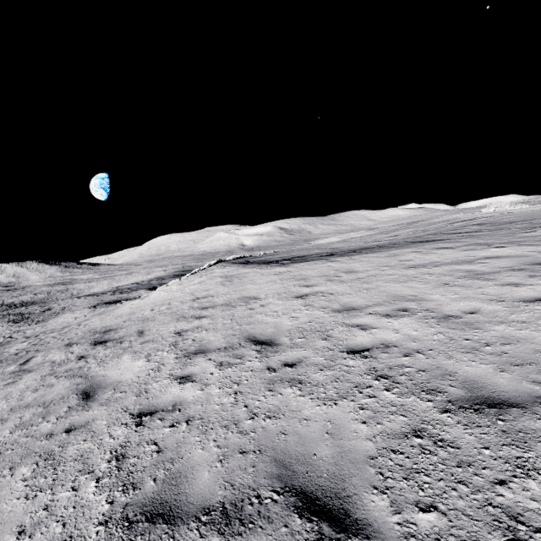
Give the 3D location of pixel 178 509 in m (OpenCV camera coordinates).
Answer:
(-0.97, 2.52, 2.86)

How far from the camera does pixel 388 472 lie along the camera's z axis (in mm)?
2816

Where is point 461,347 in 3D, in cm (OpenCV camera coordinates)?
(336, 134, 475)

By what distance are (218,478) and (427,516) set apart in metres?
2.14

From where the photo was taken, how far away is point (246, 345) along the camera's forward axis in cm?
670

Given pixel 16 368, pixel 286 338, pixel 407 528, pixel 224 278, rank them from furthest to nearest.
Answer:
pixel 224 278, pixel 16 368, pixel 286 338, pixel 407 528

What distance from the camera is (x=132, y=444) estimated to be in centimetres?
407

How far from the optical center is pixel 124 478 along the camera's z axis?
3434 mm

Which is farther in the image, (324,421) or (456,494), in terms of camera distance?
(324,421)

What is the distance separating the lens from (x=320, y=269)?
12.4 meters

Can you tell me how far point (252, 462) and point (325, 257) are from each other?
12.9 m

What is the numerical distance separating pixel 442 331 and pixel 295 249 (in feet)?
82.8

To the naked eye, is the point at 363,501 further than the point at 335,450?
No

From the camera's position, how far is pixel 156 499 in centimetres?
303

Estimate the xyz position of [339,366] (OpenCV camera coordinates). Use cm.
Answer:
(126, 176, 496)

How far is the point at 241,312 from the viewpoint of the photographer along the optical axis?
9352 millimetres

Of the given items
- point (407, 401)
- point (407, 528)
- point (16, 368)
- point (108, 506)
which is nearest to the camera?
point (407, 528)

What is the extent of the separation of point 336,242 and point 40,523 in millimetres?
29985

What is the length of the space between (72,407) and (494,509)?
7.10 meters

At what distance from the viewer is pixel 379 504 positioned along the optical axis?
99.1 inches

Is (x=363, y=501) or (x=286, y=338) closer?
(x=363, y=501)

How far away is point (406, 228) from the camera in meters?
26.8

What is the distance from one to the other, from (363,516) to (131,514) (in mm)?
2418
